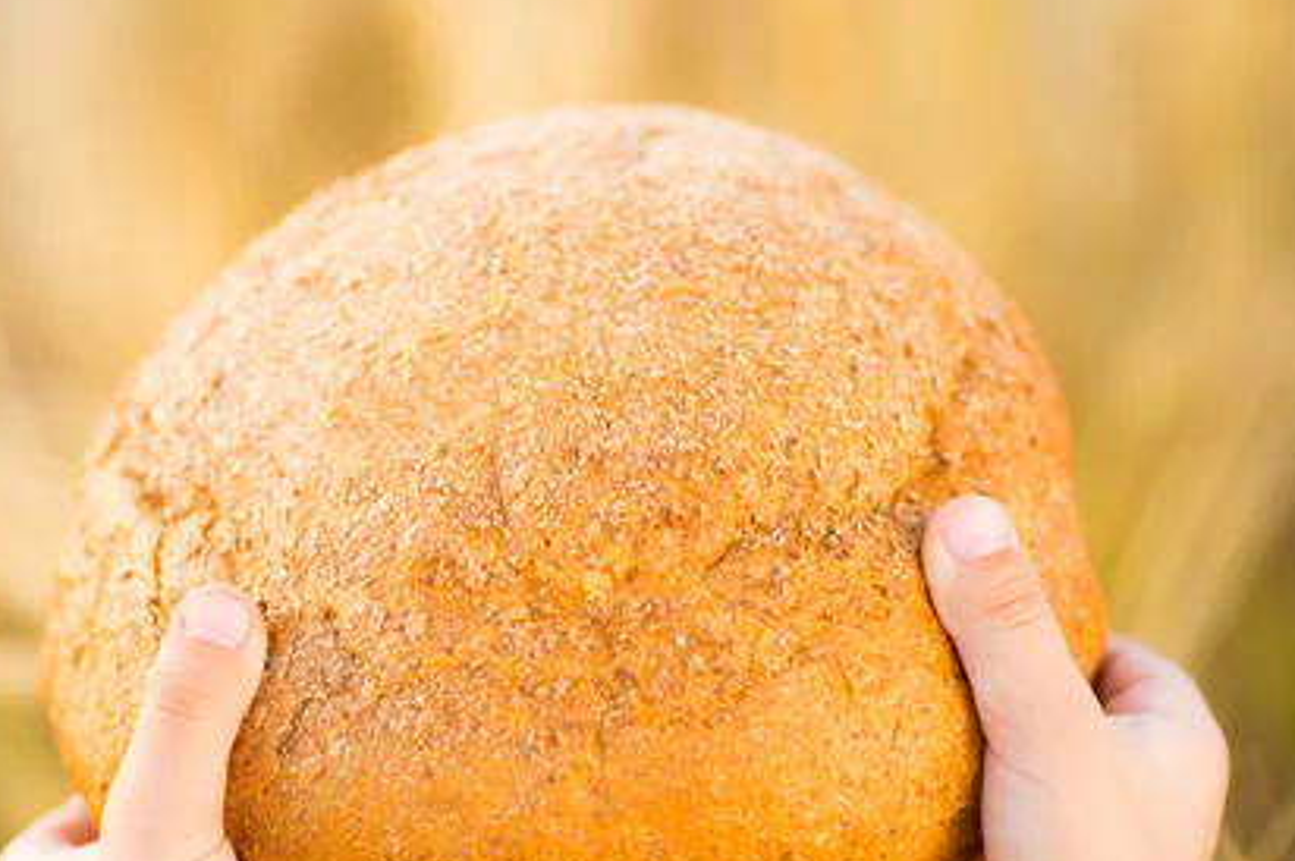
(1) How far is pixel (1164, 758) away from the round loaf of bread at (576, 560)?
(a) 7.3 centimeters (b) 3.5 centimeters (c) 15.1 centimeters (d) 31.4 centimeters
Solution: c
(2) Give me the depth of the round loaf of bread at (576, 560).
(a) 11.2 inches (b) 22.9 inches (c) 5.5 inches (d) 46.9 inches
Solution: b
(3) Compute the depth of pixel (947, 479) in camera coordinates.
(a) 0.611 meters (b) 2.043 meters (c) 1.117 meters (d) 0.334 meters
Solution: a
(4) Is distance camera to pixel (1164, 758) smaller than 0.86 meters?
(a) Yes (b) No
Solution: a
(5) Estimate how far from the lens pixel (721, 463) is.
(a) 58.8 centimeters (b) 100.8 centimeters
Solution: a
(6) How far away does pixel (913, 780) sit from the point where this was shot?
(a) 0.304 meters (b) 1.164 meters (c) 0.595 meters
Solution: c
